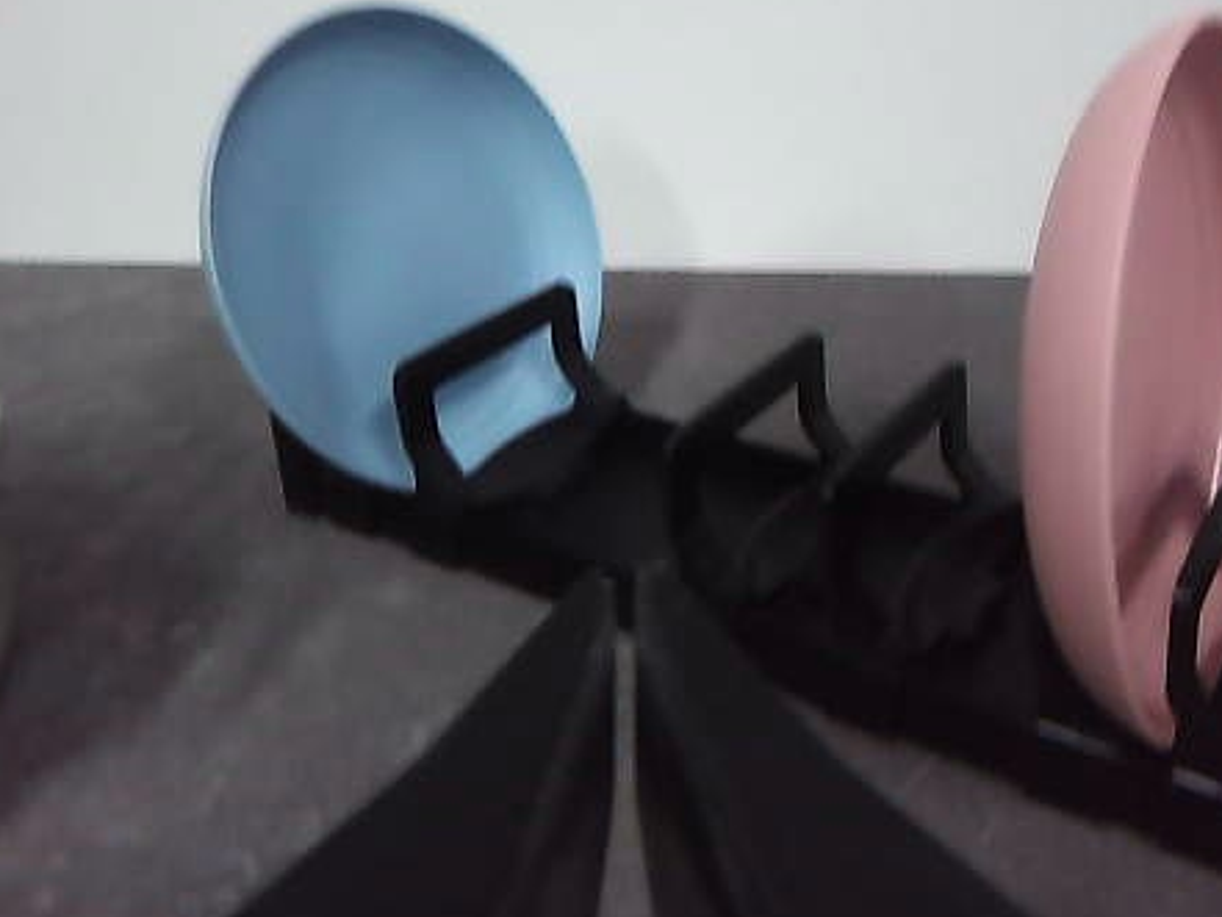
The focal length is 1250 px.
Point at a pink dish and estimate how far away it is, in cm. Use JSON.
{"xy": [1154, 300], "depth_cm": 38.2}
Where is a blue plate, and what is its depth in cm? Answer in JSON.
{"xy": [394, 192], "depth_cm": 52.9}
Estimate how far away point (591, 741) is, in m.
0.096
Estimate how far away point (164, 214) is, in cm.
82.8
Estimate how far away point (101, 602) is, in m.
0.471
